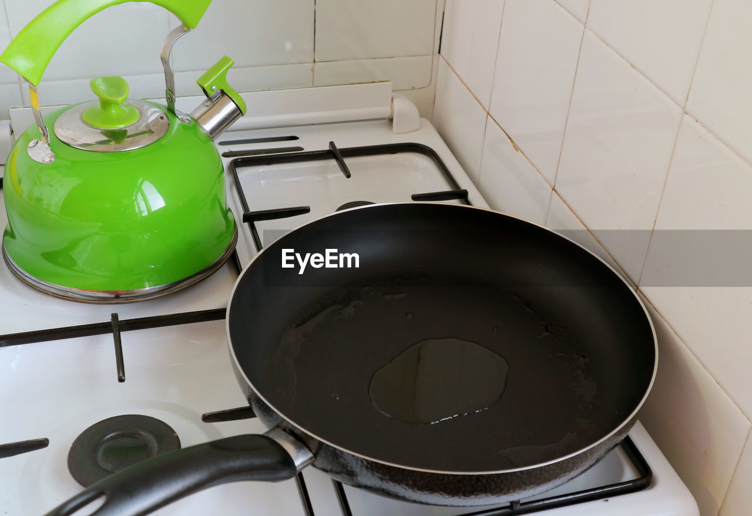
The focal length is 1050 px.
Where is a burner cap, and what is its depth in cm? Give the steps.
Position in the image: (117, 446)
Edge pixels: (67, 464), (171, 428)
Span in pixels = √((171 - 67)² + (464 - 428)²) = 110 px
True span ≈ 7.7 cm
Depth = focal length × true span / span in pixels = 1050 × 7.7 / 110 = 73.5 cm
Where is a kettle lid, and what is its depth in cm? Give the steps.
Position in the image: (111, 120)
Edge pixels: (56, 123), (168, 118)
Span in pixels = √((168 - 56)² + (123 - 118)²) = 112 px
True span ≈ 8.8 cm
Depth = focal length × true span / span in pixels = 1050 × 8.8 / 112 = 82.5 cm
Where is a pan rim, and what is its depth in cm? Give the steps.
Position in the image: (418, 469)
Edge pixels: (225, 327), (655, 375)
Span in pixels = √((655 - 225)² + (375 - 327)²) = 433 px
True span ≈ 28.7 cm
Depth = focal length × true span / span in pixels = 1050 × 28.7 / 433 = 69.6 cm
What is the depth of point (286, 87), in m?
1.068
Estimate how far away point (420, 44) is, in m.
1.086
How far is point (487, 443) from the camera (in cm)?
73.4
